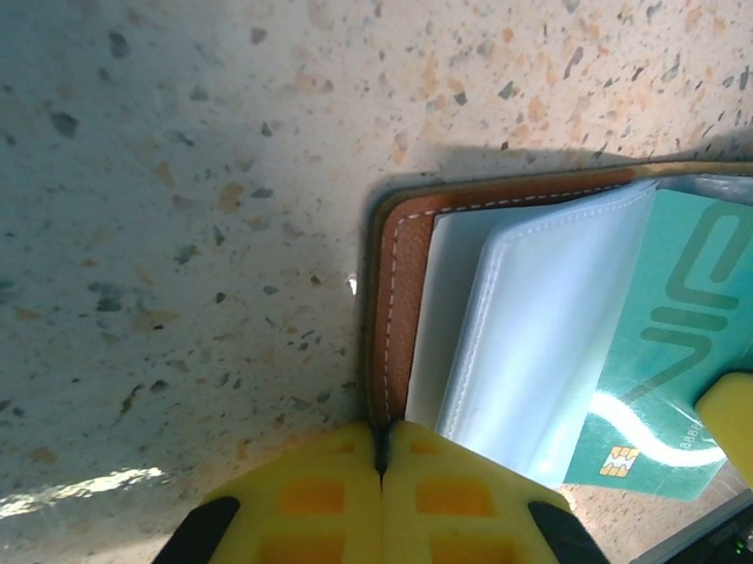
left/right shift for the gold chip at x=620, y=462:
right: 3 in
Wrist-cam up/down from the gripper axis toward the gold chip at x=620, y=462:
down
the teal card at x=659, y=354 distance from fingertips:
3 in
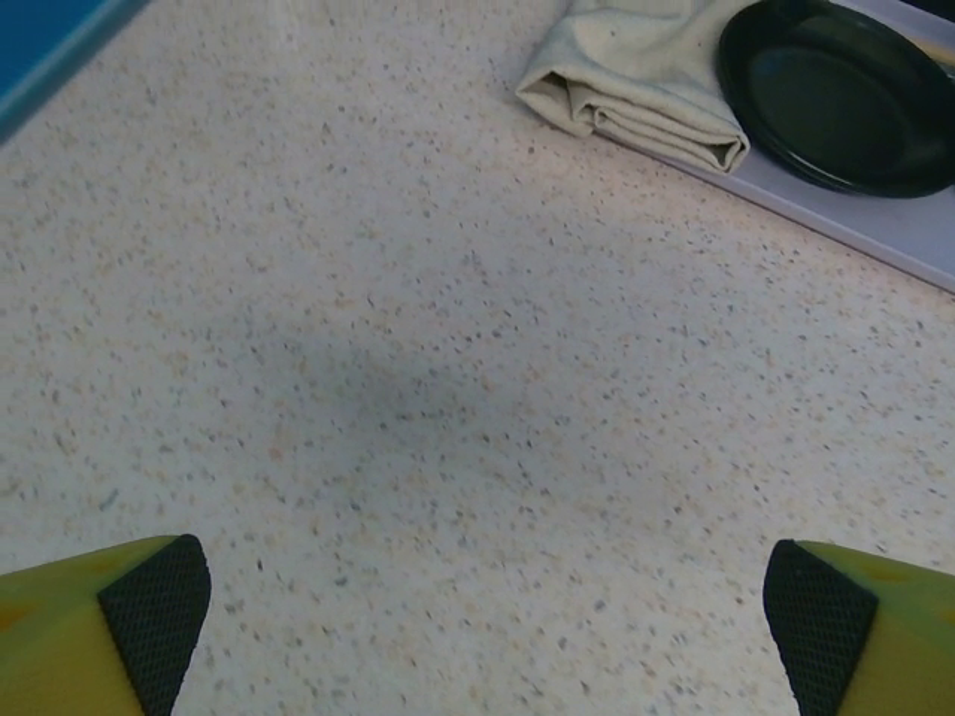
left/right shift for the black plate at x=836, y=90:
right: 8 in
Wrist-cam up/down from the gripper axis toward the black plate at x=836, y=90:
up
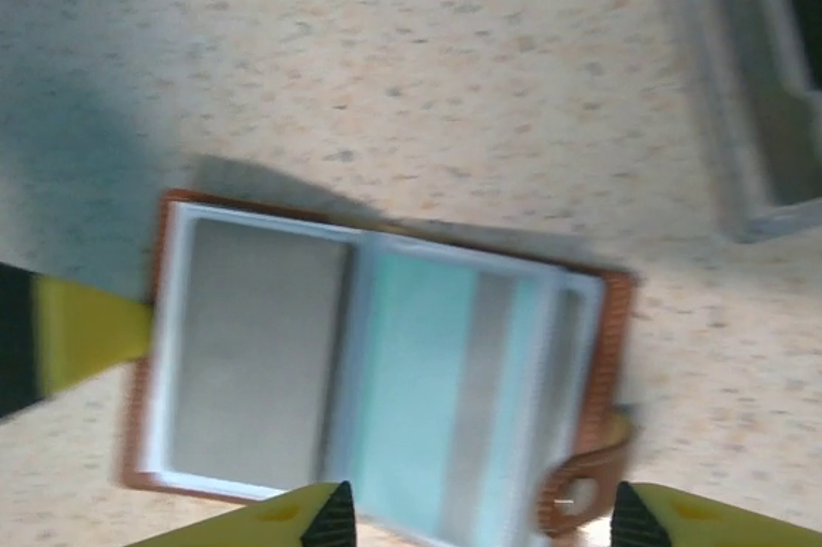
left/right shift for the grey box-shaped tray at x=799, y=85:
right: 3 in
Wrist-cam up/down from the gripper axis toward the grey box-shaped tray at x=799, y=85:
up
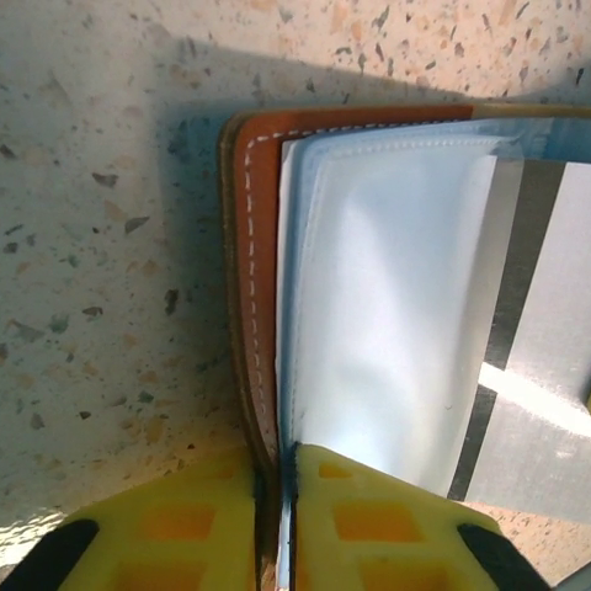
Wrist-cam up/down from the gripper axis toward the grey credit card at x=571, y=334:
up
